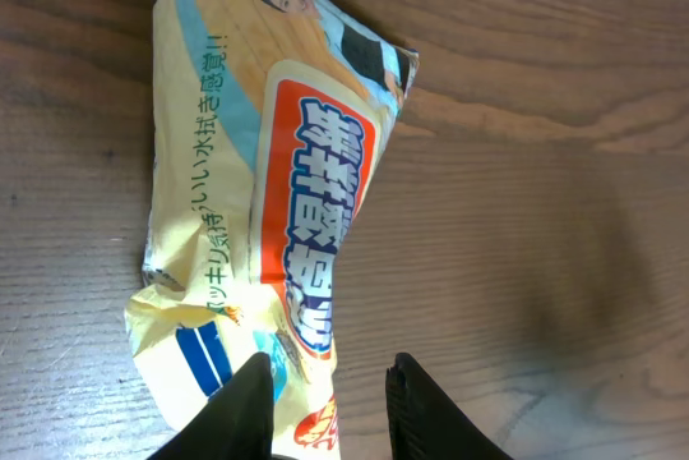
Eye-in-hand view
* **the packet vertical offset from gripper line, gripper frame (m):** 0.057 up
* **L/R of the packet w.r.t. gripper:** left
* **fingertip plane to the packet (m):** 0.065
